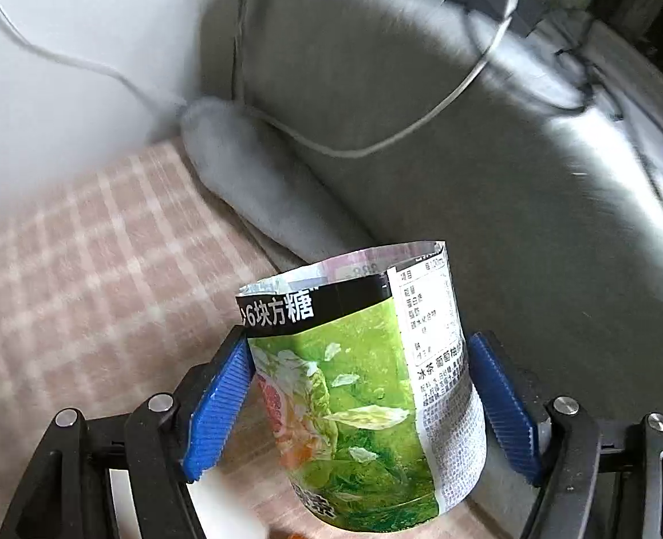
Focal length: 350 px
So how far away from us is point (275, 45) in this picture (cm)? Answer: 23.6 cm
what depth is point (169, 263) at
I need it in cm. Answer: 26.7 cm
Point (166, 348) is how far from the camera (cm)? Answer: 23.4 cm
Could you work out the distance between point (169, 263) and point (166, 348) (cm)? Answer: 7.1 cm
